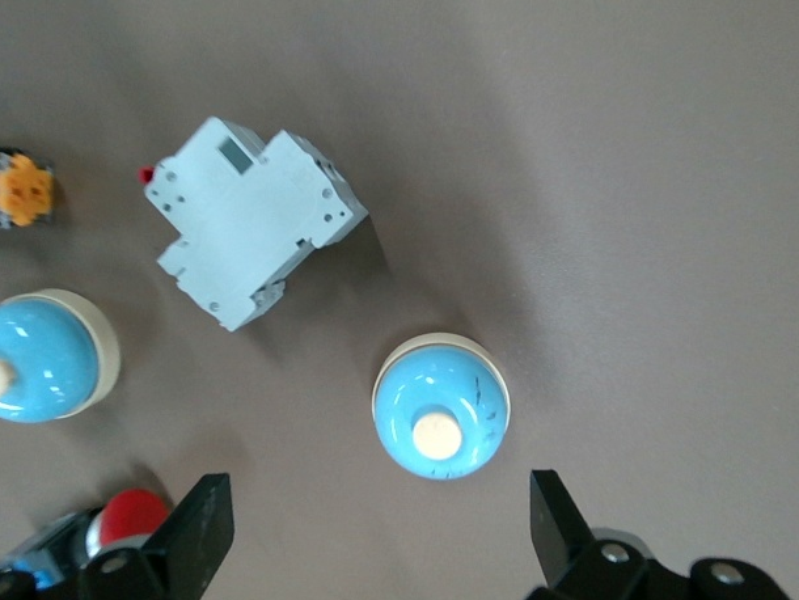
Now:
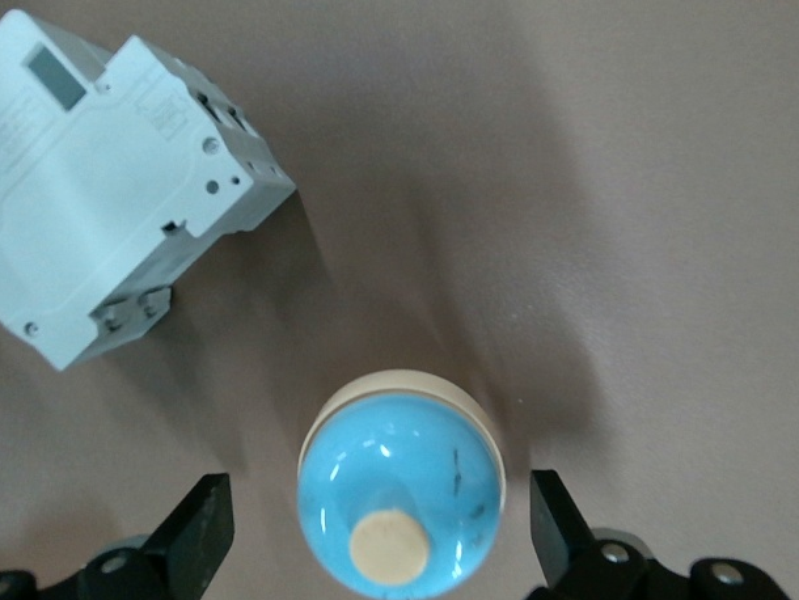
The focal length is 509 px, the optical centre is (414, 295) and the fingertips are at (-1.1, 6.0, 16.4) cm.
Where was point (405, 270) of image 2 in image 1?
[438, 264]
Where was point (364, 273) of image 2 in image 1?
[412, 267]
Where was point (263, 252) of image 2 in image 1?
[345, 255]
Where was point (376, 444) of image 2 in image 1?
[424, 377]
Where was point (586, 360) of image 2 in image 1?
[555, 319]
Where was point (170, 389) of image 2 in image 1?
[283, 346]
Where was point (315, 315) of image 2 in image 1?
[380, 296]
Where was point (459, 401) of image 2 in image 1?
[476, 350]
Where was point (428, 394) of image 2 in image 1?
[458, 346]
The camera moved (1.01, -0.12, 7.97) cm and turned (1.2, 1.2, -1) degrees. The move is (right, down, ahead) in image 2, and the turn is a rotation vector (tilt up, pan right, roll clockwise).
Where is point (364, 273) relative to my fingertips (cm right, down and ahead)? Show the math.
Same point in image 1: (412, 267)
Lens distortion: small
Corrected for the turn = (412, 267) rotated by (-1.2, -1.2, 1) degrees = (402, 278)
Shift in x = 402 - 364 = 38 px
Pixels from centre = 402 - 414 = -12 px
Depth = (focal length * move right - pixels from centre * move ahead) / shift = (509 * 1.01 - (-12) * 7.97) / 38 = (514.09 - (-95.64)) / 38 = 609.73 / 38 = 16.0 cm
Right of the camera = (x - centre x) * depth / focal length = (364 - 414) * 16.0 / 509 = -1.6 cm
Down from the camera = (y - centre y) * depth / focal length = (273 - 295) * 16.0 / 509 = -0.7 cm
From the fingertips = (right, down, depth) - fingertips = (-1.6, -0.7, 16.0) - (-1.1, 6.0, 16.4) = (-0.5, -6.7, -0.4) cm
Between the fingers? no
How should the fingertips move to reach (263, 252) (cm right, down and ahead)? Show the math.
Same point in image 1: (345, 255)
Lens distortion: small
Corrected for the turn = (345, 255) rotated by (-1.2, -1.2, 1) degrees = (335, 264)
Shift in x = 335 - 263 = 72 px
Pixels from centre = 335 - 414 = -79 px
Depth = (focal length * move right - pixels from centre * move ahead) / shift = (509 * 1.01 - (-79) * 7.97) / 72 = (514.09 - (-629.63)) / 72 = 1143.72 / 72 = 15.9 cm
Right of the camera = (x - centre x) * depth / focal length = (263 - 414) * 15.9 / 509 = -4.7 cm
Down from the camera = (y - centre y) * depth / focal length = (252 - 295) * 15.9 / 509 = -1.3 cm
From the fingertips = (right, down, depth) - fingertips = (-4.7, -1.3, 15.9) - (-1.1, 6.0, 16.4) = (-3.6, -7.3, -0.5) cm
Between the fingers? no
